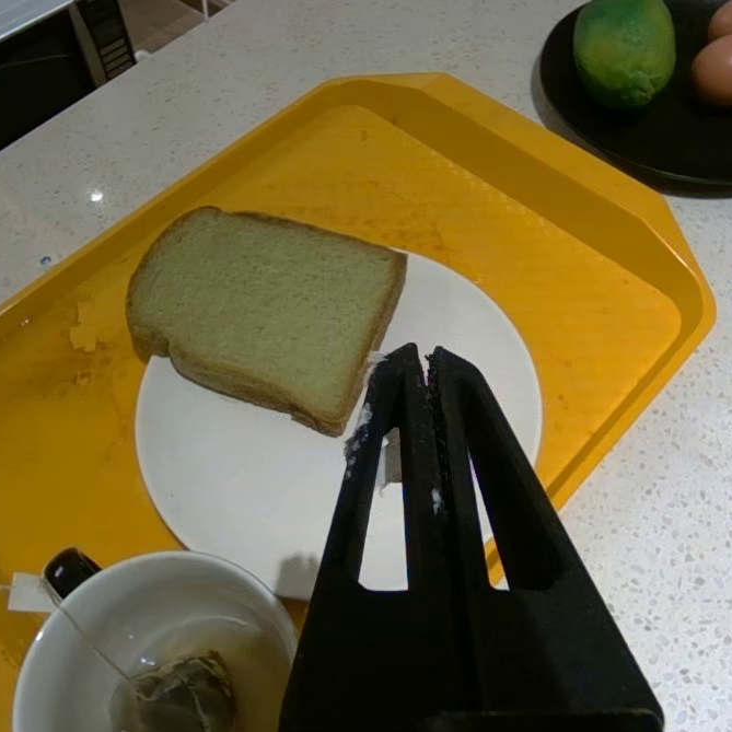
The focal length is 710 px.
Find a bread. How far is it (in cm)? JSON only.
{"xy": [265, 312], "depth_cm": 37.5}
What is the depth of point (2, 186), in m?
0.463
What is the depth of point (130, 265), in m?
0.427
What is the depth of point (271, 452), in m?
0.357
